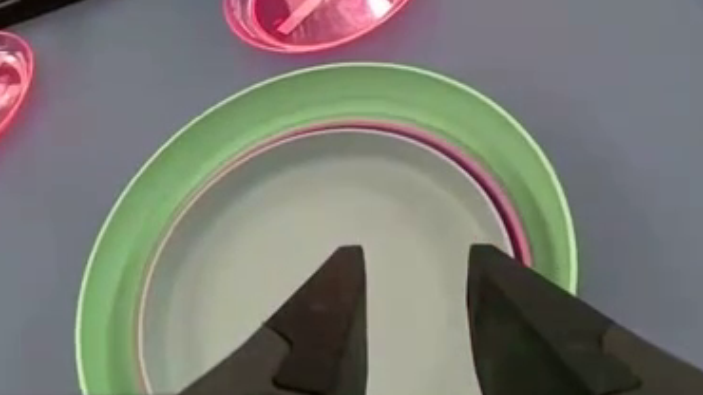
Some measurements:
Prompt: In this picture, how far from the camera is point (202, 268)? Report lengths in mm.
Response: It's 348 mm away.

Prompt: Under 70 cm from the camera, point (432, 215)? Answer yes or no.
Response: Yes.

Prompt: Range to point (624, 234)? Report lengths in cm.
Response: Roughly 31.5 cm.

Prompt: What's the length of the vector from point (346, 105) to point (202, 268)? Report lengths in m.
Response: It comes to 0.128 m.

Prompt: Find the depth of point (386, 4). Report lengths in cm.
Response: 45.3 cm.

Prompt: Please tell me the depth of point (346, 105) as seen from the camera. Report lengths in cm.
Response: It's 37.4 cm away.

